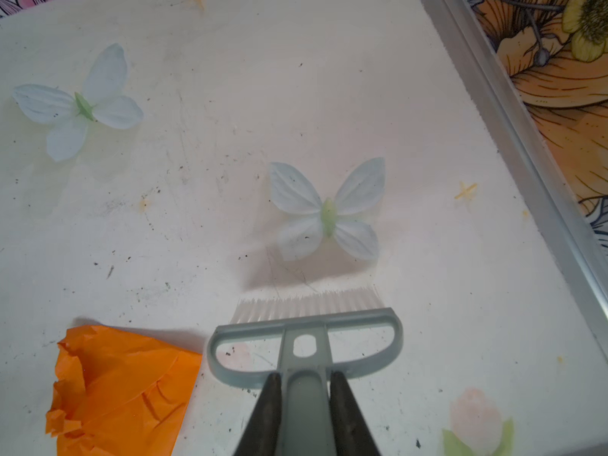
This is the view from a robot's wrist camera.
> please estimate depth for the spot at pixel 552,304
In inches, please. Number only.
8
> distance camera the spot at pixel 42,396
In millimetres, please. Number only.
196
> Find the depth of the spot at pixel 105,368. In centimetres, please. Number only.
19
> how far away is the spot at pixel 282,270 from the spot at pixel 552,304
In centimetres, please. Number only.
23
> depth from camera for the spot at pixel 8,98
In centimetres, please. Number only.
24
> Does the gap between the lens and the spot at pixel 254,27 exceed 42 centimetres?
No
